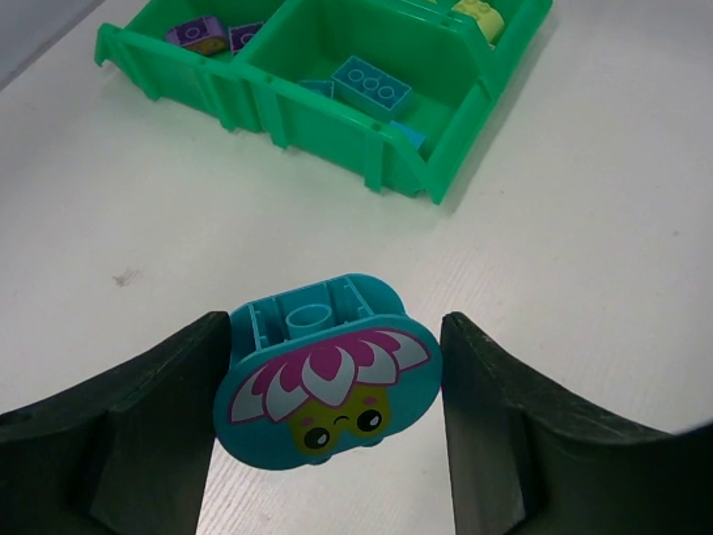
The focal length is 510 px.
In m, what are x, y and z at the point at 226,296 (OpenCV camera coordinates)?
(-0.098, 0.022, 0.384)

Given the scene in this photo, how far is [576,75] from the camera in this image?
0.457 meters

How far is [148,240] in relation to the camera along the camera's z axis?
1.341 ft

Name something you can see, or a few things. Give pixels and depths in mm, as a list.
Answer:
- teal brick [326,391]: 127 mm
- tray [326,122]: 372 mm

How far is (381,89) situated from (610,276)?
0.232 meters

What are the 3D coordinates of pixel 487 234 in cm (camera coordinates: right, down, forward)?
(10.0, -2.5, 39.3)

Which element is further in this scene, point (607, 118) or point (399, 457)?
point (607, 118)

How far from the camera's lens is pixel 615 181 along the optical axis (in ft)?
1.335

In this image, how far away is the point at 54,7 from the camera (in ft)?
1.763

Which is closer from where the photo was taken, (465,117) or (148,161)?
(465,117)

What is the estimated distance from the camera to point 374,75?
440 mm

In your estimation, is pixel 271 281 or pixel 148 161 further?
pixel 148 161

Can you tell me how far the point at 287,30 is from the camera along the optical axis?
1.312 feet

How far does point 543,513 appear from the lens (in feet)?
0.212

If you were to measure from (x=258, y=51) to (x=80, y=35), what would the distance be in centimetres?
27.2

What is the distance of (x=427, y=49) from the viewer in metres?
0.407

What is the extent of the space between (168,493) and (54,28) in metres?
0.606

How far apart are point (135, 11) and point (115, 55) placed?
0.149 meters
